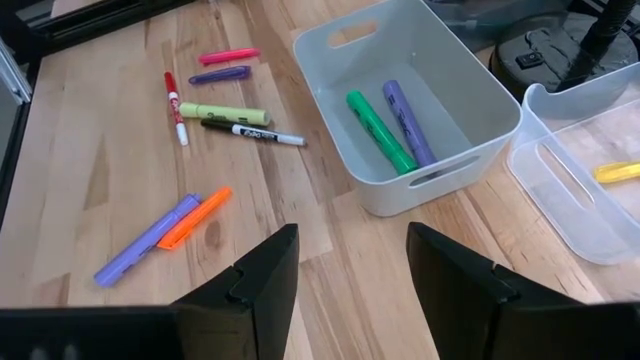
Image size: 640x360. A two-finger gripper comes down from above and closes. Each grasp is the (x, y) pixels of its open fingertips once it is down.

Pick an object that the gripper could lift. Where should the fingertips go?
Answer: [[153, 215], [189, 254]]

